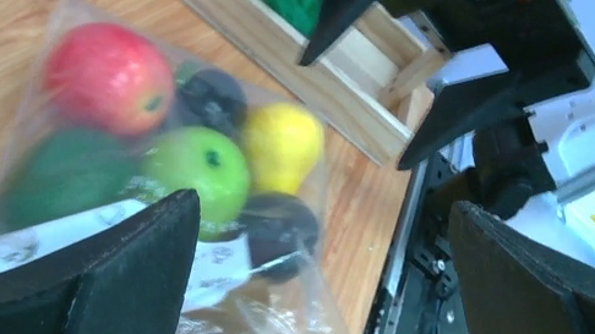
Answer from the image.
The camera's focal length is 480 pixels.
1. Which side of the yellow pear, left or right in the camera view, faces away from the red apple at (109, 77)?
Right
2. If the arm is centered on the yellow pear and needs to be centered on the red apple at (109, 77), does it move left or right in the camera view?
Left
